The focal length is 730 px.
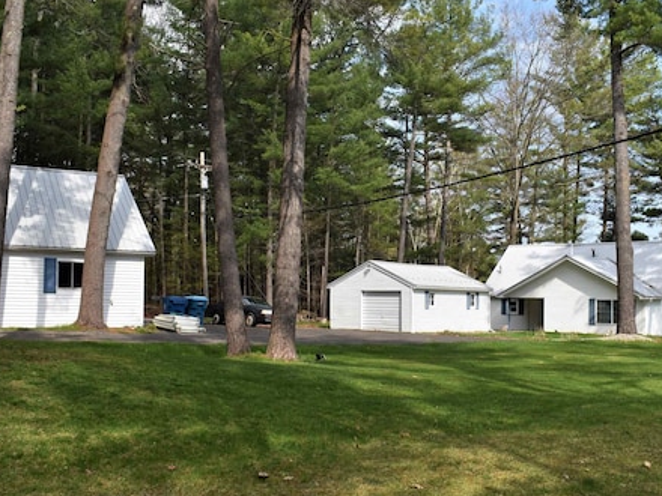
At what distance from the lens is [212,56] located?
1440 cm

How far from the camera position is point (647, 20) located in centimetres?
2460

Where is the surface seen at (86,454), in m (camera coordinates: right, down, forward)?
(-1.99, 1.69, 5.95)

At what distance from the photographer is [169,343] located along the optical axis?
16.0 meters

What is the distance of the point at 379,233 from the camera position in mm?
47550

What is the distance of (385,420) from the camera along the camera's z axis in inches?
327

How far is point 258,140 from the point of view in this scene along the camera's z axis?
39325 mm

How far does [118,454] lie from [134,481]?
62 centimetres

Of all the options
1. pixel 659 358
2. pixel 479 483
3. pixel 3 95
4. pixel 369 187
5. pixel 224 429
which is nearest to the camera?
pixel 479 483

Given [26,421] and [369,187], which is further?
[369,187]

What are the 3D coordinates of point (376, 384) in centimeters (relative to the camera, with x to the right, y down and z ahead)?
(69, 205, 1096)

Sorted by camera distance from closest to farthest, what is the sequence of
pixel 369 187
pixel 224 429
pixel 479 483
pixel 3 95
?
pixel 479 483 → pixel 224 429 → pixel 3 95 → pixel 369 187

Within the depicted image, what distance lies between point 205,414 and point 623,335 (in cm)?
2192

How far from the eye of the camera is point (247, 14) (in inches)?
1300

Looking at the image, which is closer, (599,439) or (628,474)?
(628,474)

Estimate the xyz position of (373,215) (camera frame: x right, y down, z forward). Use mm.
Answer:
(2781, -2088, 47526)

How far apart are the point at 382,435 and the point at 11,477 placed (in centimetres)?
367

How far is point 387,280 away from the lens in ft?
106

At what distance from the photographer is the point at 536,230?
180ft

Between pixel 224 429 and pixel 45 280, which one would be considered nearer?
pixel 224 429

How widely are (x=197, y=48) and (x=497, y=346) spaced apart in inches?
479

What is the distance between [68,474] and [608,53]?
91.4ft

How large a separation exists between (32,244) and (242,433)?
657 inches
